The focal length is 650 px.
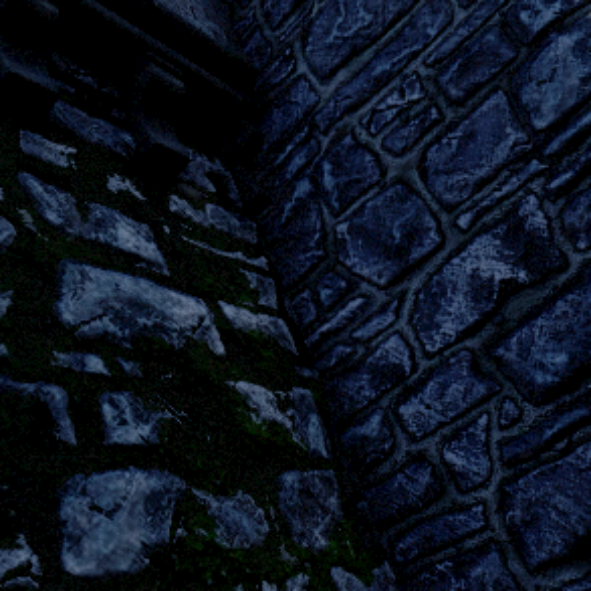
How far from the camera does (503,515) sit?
3542 mm

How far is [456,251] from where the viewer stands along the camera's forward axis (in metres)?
4.19

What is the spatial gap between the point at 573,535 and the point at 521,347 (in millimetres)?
1098

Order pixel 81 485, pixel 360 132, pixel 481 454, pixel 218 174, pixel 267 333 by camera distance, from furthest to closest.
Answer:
pixel 218 174
pixel 360 132
pixel 267 333
pixel 481 454
pixel 81 485

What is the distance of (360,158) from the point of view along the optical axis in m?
4.98

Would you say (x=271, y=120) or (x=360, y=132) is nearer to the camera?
(x=360, y=132)

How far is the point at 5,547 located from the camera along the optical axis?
2.49 m

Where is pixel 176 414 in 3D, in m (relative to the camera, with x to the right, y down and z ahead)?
(-0.63, 0.66, 3.53)

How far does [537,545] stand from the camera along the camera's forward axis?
11.0 ft

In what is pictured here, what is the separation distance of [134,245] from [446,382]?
7.05ft

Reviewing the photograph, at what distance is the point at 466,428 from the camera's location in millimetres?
3834

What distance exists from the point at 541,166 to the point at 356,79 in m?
1.87

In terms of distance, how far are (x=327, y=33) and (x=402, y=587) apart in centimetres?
435

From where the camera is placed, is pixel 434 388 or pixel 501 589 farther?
pixel 434 388

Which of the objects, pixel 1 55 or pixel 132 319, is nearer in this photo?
pixel 132 319

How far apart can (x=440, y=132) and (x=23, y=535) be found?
3.52m

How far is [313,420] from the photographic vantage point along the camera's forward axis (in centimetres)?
437

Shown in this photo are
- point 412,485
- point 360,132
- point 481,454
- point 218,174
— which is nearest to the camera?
point 481,454

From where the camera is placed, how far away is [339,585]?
3549 mm

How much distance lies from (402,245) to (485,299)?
2.61 feet

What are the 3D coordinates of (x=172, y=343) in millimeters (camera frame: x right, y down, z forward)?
(-706, 299, 3874)

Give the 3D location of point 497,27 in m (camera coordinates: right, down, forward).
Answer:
(1.37, -1.78, 4.40)

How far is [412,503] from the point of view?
397 centimetres
